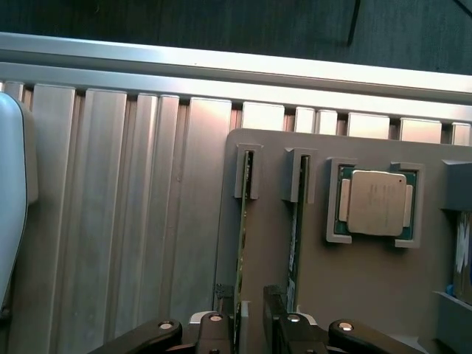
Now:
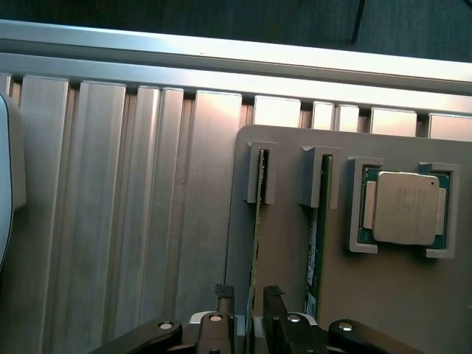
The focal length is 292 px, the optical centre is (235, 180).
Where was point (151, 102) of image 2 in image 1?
[150, 107]
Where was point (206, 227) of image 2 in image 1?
[199, 220]
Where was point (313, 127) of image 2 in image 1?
[296, 130]
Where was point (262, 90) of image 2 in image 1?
[250, 97]
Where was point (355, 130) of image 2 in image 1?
[334, 132]
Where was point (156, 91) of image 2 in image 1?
[154, 97]
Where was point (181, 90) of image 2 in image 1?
[177, 97]
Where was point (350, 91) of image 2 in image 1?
[330, 98]
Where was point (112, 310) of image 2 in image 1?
[114, 295]
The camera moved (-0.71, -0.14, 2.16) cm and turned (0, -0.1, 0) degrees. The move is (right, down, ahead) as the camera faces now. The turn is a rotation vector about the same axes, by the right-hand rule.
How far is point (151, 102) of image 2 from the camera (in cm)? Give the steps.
Match in image 1: (150, 107)
Lens distortion: small
Without the rotation = (150, 107) rotated by (0, 0.1, 0) degrees = (151, 107)
Parallax in y = 107 - 102 = 5 px, too small to triangulate
Depth by eye ≈ 19.6 cm
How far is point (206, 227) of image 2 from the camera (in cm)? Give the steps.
Match in image 1: (199, 220)
Lens distortion: small
Without the rotation = (199, 220) rotated by (0, 0.1, 0) degrees = (200, 220)
Parallax in y = 220 - 227 = -7 px, too small to triangulate
Depth by eye ≈ 19.3 cm
